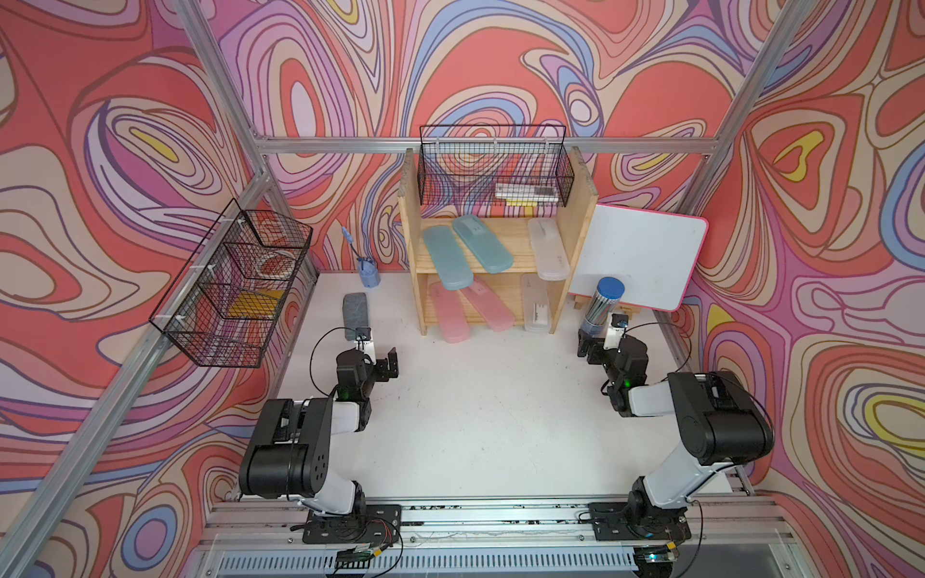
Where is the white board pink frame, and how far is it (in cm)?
(654, 254), 103.9 cm
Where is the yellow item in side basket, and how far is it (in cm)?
(262, 303), 72.6 cm
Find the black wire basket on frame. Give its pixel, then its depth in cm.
(221, 311), 75.1 cm
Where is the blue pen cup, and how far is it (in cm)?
(370, 276), 114.4 cm
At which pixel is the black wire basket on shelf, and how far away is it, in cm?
(495, 164), 98.2 cm
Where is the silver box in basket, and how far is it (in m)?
(513, 190), 0.824 m
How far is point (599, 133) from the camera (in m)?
0.921
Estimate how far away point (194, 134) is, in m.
0.733
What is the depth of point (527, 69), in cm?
81.5
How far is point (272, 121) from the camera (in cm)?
87.9
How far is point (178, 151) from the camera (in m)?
0.690
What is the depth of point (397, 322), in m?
1.095
